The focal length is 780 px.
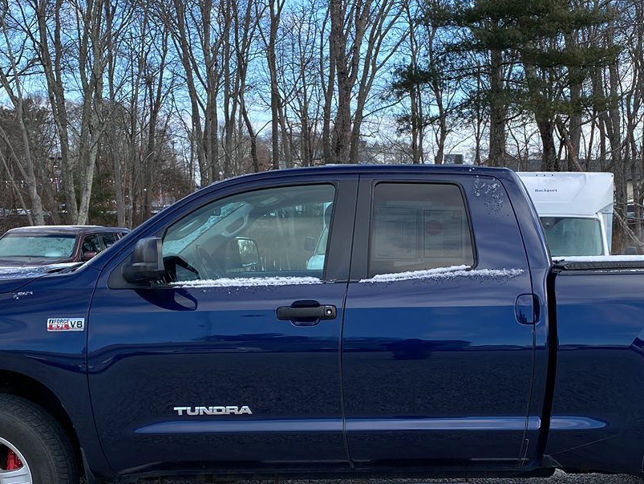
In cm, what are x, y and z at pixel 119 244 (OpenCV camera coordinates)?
(-99, 2, 401)

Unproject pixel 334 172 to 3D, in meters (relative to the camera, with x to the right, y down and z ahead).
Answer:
(0.07, -0.35, 4.10)

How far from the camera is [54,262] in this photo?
44.4 feet

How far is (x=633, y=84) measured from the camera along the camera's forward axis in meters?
34.0

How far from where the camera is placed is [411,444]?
12.2 ft

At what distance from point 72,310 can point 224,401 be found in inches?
33.7

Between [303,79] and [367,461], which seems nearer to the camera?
[367,461]

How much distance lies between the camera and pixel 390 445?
3729 millimetres

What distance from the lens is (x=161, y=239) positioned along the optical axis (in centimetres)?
396

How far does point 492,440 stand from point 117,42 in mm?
29413

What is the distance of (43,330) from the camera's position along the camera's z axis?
3884 mm

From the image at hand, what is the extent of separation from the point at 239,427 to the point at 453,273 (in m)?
1.28

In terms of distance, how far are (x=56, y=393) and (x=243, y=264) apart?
1084 millimetres

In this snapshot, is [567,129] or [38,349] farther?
[567,129]

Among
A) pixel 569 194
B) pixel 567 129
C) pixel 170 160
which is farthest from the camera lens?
pixel 170 160

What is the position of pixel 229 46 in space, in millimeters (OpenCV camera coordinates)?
(-3469, -7487, 32072)

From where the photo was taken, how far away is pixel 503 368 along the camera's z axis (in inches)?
142

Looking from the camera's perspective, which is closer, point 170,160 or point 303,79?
point 303,79

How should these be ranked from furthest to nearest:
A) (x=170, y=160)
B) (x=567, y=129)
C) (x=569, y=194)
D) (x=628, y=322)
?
1. (x=170, y=160)
2. (x=567, y=129)
3. (x=569, y=194)
4. (x=628, y=322)

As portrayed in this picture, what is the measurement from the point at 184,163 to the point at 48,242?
4793 cm

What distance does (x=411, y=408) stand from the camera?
12.1ft

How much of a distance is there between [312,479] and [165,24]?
93.4ft

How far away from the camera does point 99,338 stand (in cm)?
384
